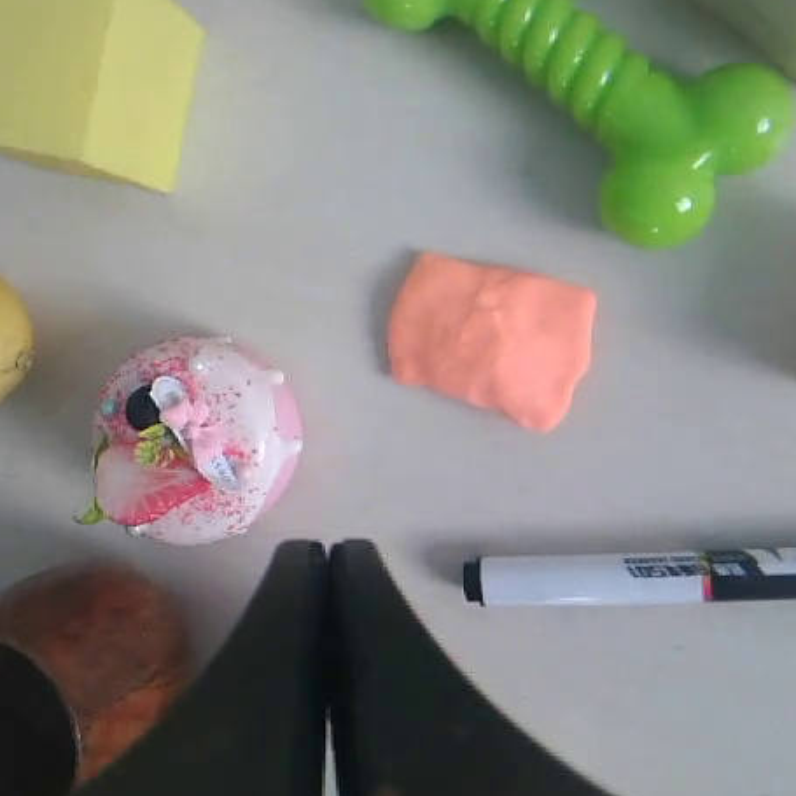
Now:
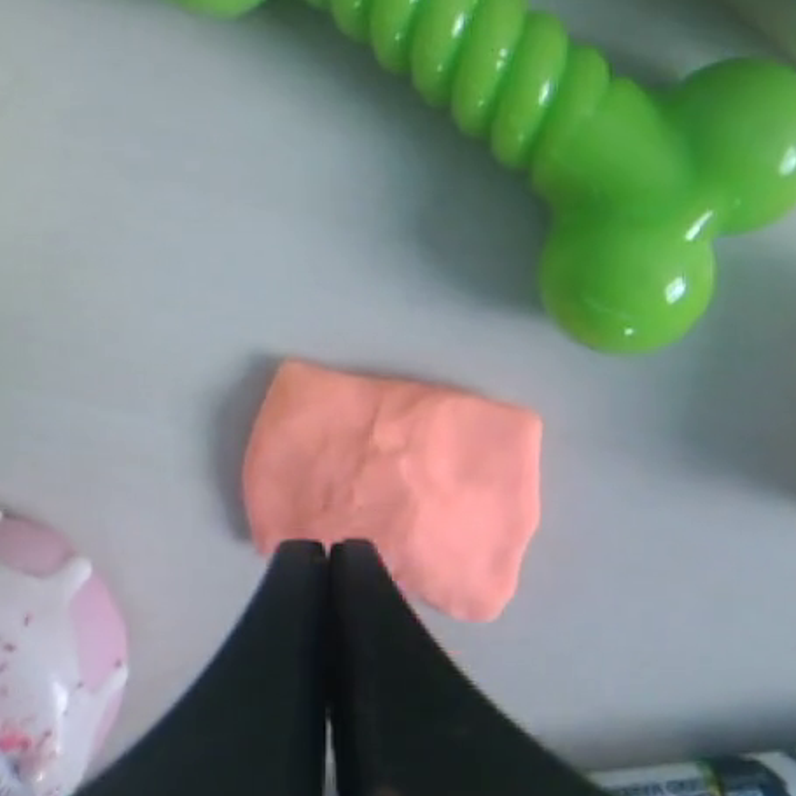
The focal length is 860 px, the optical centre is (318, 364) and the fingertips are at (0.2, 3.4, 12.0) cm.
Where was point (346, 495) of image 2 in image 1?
[456, 334]
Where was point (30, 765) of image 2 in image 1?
[242, 467]
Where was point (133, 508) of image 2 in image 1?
[315, 345]
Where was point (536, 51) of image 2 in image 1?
[601, 52]
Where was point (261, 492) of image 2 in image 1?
[400, 335]
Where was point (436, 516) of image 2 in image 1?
[515, 352]
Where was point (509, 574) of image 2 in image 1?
[565, 396]
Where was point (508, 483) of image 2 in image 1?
[568, 334]
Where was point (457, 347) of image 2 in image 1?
[541, 250]
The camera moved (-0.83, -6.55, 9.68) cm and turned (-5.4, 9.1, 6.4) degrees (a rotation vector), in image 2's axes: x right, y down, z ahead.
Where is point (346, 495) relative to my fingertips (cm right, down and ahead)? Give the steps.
In image 1: (456, 334)
Lens distortion: small
With the camera's turn undone = (456, 334) rotated by (5.4, -9.1, -6.4) degrees = (310, 246)
Parallax in y = 246 - 495 = -249 px
Pixels from centre = 246 - 364 = -118 px
Depth = (focal length × move down - pixels from centre × move ahead) / parallax = (860 × (-6.55) - (-118) × 9.68) / (-249) = (-5633 - (-1142.24)) / (-249) = -4490.76 / (-249) = 18.0 cm
Right of the camera = (x - centre x) × depth / focal length = (346 - 318) × 18.0 / 860 = 0.6 cm
Down from the camera = (y - centre y) × depth / focal length = (495 - 364) × 18.0 / 860 = 2.7 cm
Offset = (right, down, depth) - fingertips = (0.6, 2.7, 18.0) - (0.2, 3.4, 12.0) = (0.4, -0.7, 6.0) cm
Between the fingers? no
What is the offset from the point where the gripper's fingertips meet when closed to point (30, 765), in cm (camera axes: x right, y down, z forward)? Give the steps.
In image 1: (242, 467)
Lens distortion: small
With the camera's turn undone = (242, 467) rotated by (5.4, -9.1, -6.4) degrees = (110, 403)
Parallax in y = 403 - 765 = -362 px
Pixels from centre = 403 - 364 = 39 px
Depth = (focal length × move down - pixels from centre × move ahead) / parallax = (860 × (-6.55) - 39 × 9.68) / (-362) = (-5633 - 377.52) / (-362) = -6010.52 / (-362) = 16.6 cm
Right of the camera = (x - centre x) × depth / focal length = (30 - 318) × 16.6 / 860 = -5.6 cm
Down from the camera = (y - centre y) × depth / focal length = (765 - 364) × 16.6 / 860 = 7.7 cm
Offset = (right, down, depth) - fingertips = (-5.6, 7.7, 16.6) - (0.2, 3.4, 12.0) = (-5.8, 4.3, 4.6) cm
Between the fingers? no
